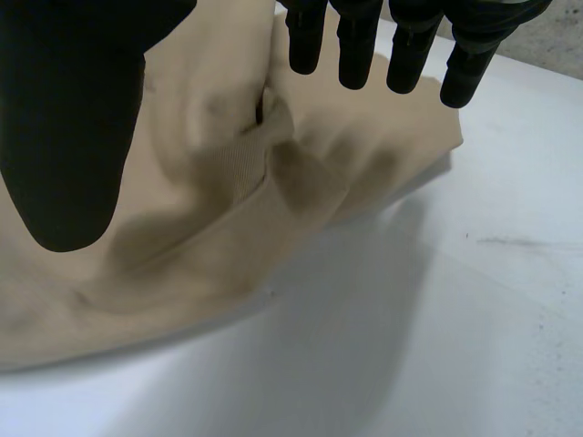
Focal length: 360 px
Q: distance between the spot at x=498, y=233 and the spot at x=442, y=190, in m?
approx. 0.062m
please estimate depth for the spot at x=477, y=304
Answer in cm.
approx. 27.2cm
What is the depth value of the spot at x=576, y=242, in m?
approx. 0.317m
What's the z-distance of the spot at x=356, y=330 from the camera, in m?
approx. 0.253m
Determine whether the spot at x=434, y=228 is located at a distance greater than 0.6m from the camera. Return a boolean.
false
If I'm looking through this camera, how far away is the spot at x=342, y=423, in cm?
approx. 21.5cm
